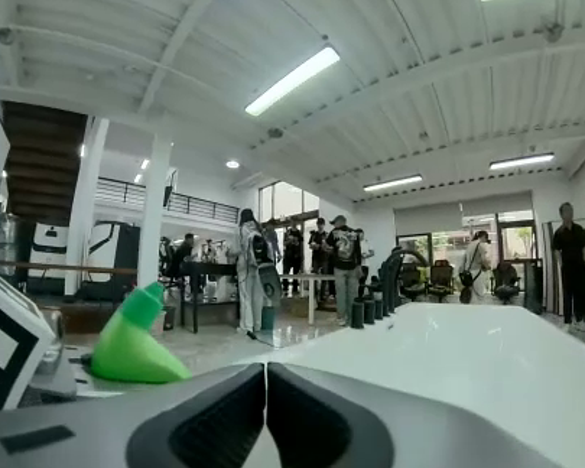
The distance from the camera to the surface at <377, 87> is 2.325m.
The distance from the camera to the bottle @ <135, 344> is 0.137m.
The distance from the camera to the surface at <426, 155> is 3.679m.
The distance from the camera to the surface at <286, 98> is 2.655m.
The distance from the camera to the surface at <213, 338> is 2.188m.
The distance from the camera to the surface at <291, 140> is 3.325m.
